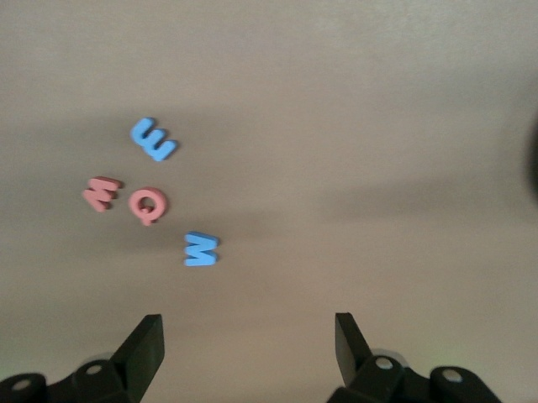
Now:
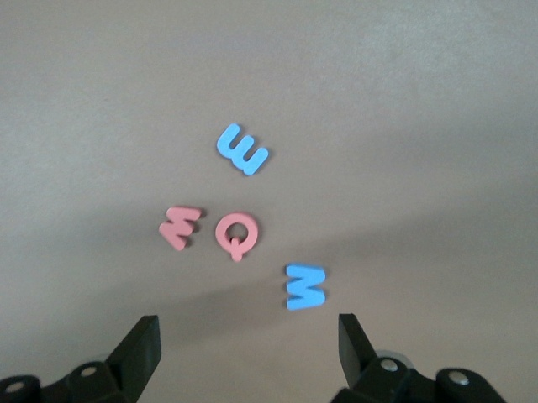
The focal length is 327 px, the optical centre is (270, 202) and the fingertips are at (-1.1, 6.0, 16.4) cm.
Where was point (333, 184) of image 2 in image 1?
[229, 174]
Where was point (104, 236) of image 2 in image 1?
[36, 194]
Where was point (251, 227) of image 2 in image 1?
[158, 201]
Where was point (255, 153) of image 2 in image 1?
[165, 144]
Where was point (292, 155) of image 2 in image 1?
[198, 148]
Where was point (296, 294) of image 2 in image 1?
[192, 255]
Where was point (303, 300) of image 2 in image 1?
[198, 260]
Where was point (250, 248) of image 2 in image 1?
[157, 217]
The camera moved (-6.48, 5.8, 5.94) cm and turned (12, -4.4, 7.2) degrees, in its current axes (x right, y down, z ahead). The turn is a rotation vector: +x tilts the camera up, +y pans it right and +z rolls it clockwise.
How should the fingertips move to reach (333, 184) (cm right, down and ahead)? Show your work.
Same point in image 1: (229, 174)
Lens distortion: small
With the camera's turn undone = (229, 174) rotated by (-12, 4.4, -7.2) degrees = (255, 246)
Disparity in x = 255 - 333 = -78 px
Pixels from centre = 255 - 270 = -15 px
Depth = (focal length * move right - pixels from centre * move ahead) / disparity = (327 * (-6.48) - (-15) * 5.94) / (-78) = (-2118.96 - (-89.1)) / (-78) = -2029.86 / (-78) = 26.0 cm
Right of the camera = (x - centre x) * depth / focal length = (333 - 270) * 26.0 / 327 = 5.0 cm
Down from the camera = (y - centre y) * depth / focal length = (184 - 202) * 26.0 / 327 = -1.4 cm
From the fingertips = (right, down, depth) - fingertips = (5.0, -1.4, 26.0) - (-1.1, 6.0, 16.4) = (6.1, -7.4, 9.6) cm
Between the fingers? no
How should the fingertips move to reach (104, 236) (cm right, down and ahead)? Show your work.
Same point in image 1: (36, 194)
Lens distortion: small
With the camera's turn undone = (36, 194) rotated by (-12, 4.4, -7.2) degrees = (72, 289)
Disparity in y = 289 - 236 = 53 px
Pixels from centre = 289 - 202 = 87 px
Depth = (focal length * move down - pixels from centre * move ahead) / disparity = (327 * 5.8 - 87 * 5.94) / 53 = (1896.6 - 516.78) / 53 = 1379.82 / 53 = 26.0 cm
Right of the camera = (x - centre x) * depth / focal length = (104 - 270) * 26.0 / 327 = -13.2 cm
Down from the camera = (y - centre y) * depth / focal length = (236 - 202) * 26.0 / 327 = 2.7 cm
From the fingertips = (right, down, depth) - fingertips = (-13.2, 2.7, 26.0) - (-1.1, 6.0, 16.4) = (-12.1, -3.3, 9.6) cm
Between the fingers? no
